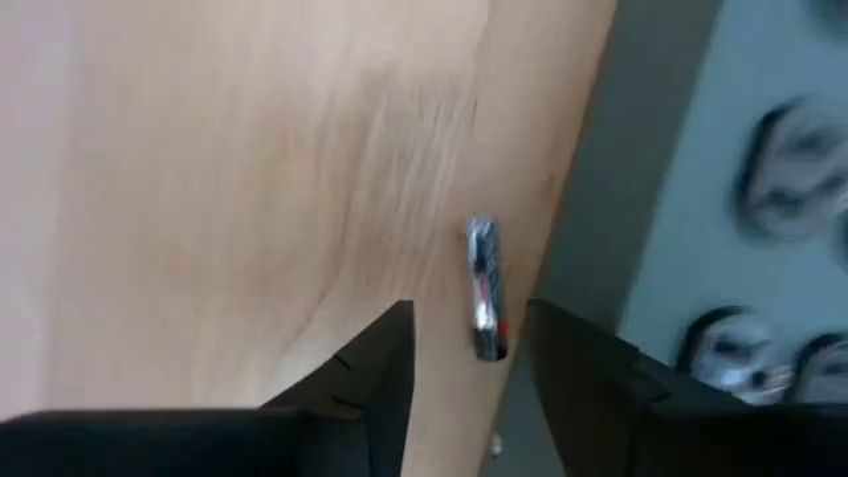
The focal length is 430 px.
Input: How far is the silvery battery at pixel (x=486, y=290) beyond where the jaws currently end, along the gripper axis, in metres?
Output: 0.017 metres
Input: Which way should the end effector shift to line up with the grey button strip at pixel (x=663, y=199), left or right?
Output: right
